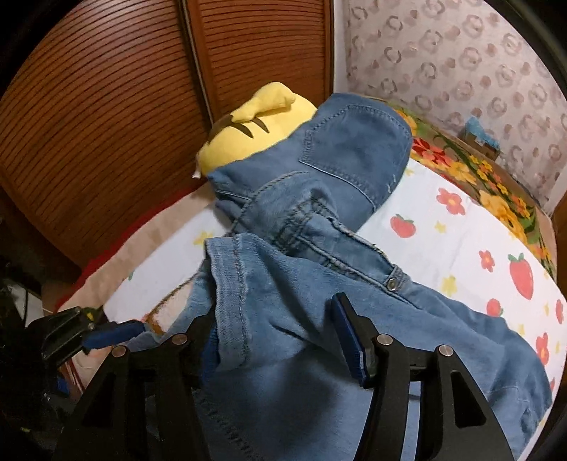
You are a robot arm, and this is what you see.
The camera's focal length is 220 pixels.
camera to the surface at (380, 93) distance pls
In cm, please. The surface at (380, 93) sits about 147.7 centimeters away.
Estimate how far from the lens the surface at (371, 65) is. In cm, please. 132.9 centimeters, roughly.
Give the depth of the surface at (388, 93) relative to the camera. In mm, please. Close to 1432 millimeters.
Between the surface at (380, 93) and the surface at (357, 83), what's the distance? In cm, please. It comes to 23.0 centimeters.
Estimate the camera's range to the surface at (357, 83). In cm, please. About 155.1 centimeters from the camera.
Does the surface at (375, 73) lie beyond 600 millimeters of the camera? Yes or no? yes
